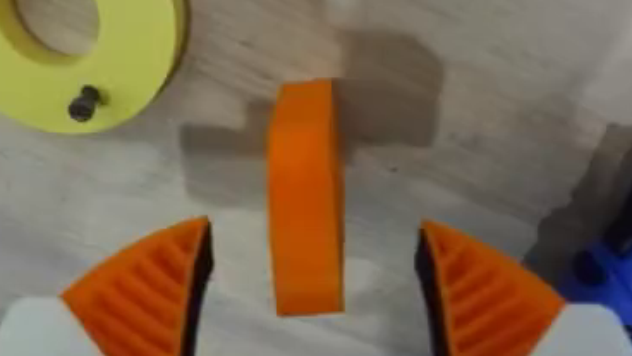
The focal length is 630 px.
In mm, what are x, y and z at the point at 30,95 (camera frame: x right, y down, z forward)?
(-105, -30, 229)

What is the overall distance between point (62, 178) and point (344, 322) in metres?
0.142

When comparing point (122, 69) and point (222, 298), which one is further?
point (222, 298)

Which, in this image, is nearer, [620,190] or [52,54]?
[52,54]

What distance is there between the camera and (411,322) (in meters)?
0.294

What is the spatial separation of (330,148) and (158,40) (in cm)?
7.2

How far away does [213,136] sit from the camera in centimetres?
25.2

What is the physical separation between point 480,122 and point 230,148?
99 mm

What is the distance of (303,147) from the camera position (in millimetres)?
195

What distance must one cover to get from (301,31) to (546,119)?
0.100 m

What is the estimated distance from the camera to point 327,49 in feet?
0.770

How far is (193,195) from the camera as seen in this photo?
10.42 inches

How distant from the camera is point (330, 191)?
7.38 inches

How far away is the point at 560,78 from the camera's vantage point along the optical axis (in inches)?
9.36

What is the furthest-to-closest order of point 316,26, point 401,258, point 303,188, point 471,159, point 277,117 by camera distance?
point 401,258 > point 471,159 > point 316,26 > point 277,117 > point 303,188

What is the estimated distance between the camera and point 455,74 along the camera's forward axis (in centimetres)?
23.8

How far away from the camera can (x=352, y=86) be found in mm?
241

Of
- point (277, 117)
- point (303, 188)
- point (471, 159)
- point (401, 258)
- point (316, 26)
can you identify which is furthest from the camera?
point (401, 258)

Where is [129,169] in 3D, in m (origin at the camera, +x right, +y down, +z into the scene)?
(-0.078, -0.004, 0.260)

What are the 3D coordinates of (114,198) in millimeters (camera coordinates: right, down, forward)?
(-87, 9, 267)

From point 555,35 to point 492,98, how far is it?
0.101ft

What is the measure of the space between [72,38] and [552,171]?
192mm
